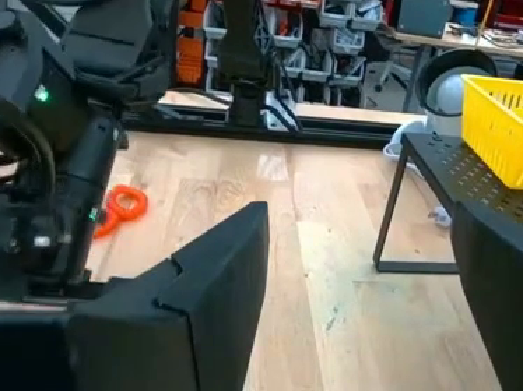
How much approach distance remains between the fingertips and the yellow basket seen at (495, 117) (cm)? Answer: About 23.0 centimeters, forward only.
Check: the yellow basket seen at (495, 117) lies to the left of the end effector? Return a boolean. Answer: False
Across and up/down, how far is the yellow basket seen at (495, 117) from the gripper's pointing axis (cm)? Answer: It's 12.6 centimeters to the right and 4.7 centimeters down in the gripper's frame.
